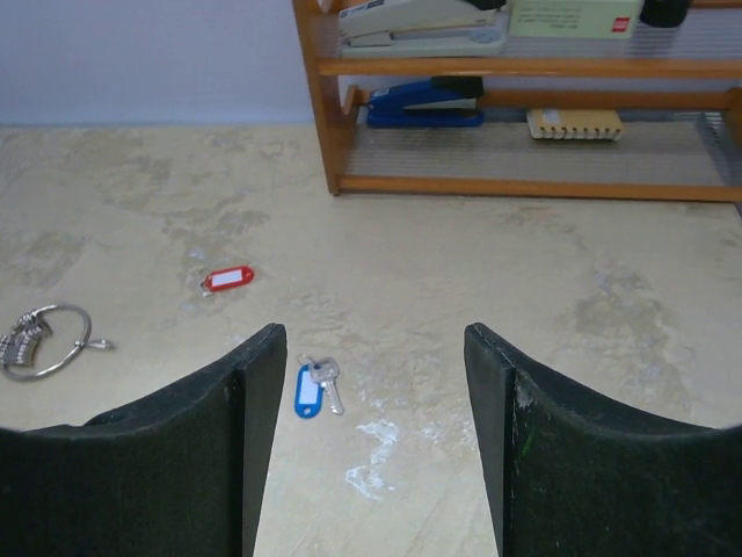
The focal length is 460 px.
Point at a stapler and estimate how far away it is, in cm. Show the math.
Pixel: (377, 28)
Edges: (339, 29), (503, 29)
Apparent size = 503 - 339 = 164 px
True size ≈ 14.8 cm
Depth = focal length · true size / apparent size = 460 · 14.8 / 164 = 41.5 cm
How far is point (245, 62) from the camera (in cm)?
60.7
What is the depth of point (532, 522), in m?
0.086
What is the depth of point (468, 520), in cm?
31.7
